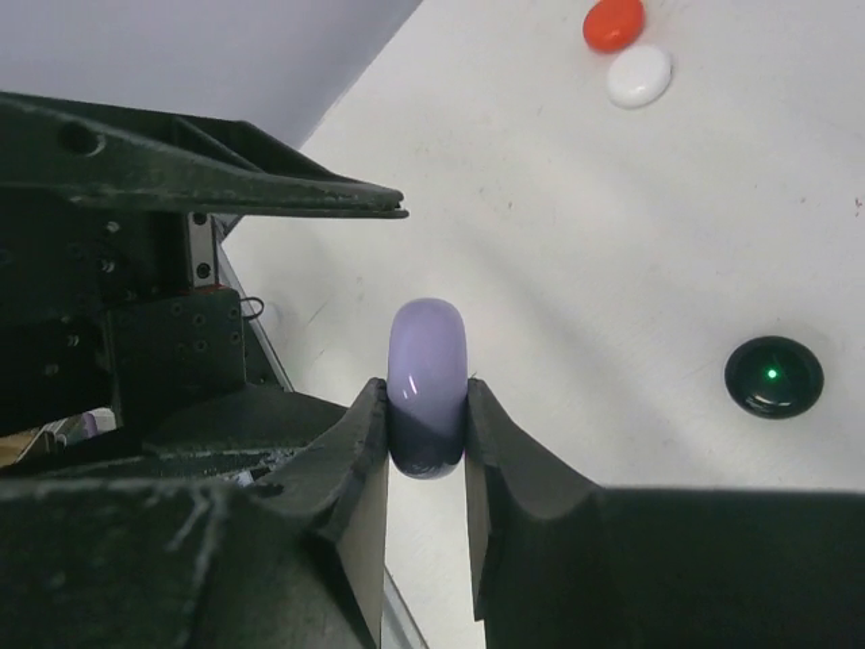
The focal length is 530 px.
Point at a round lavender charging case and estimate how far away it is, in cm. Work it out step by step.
Position in the image: (427, 365)
Endpoints: (427, 298), (427, 479)
Apparent size = 479 - 298 = 181 px
Actual size ≈ 4.6 cm
Distance from the camera = focal length * actual size / apparent size = 530 * 4.6 / 181 = 13.5 cm
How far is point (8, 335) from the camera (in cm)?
15.6
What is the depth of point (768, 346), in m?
0.303
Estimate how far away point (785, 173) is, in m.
0.342
